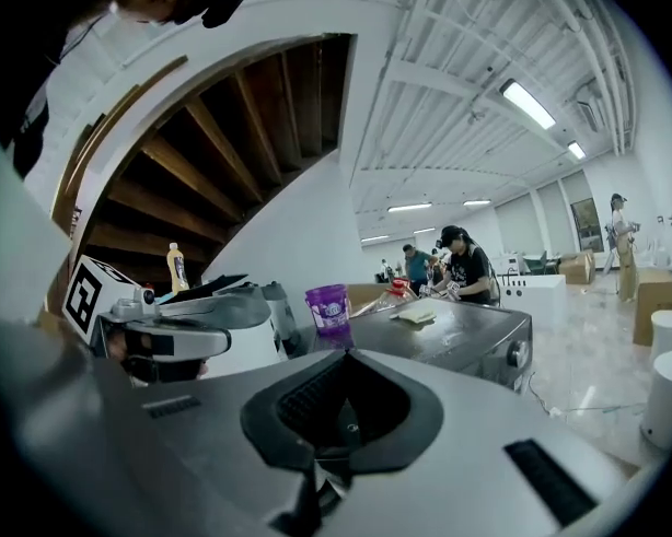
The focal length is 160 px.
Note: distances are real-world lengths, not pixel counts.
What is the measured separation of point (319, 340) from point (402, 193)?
12.485ft

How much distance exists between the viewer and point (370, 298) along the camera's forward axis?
1.283 metres

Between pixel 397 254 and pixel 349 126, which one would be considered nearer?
pixel 349 126

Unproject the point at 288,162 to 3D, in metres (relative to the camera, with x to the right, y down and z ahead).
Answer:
(-0.479, -1.050, 1.456)

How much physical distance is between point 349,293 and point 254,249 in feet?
3.464

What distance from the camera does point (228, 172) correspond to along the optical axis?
99.1cm

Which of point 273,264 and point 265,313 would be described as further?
point 273,264

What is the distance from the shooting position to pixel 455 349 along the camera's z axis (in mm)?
281

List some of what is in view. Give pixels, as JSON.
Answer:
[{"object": "round knob", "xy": [513, 355]}]

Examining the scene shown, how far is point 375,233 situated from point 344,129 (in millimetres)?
3229

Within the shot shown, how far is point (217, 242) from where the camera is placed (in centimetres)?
144.1

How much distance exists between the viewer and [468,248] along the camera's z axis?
1.195m

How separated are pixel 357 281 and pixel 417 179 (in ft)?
8.554

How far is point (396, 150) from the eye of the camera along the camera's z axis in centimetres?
199.1

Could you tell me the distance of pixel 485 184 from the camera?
9.958 ft

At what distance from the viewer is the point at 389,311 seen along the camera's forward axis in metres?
0.713

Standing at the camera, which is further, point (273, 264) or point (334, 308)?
point (273, 264)

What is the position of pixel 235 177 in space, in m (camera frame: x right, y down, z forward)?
(-0.773, -0.695, 1.079)
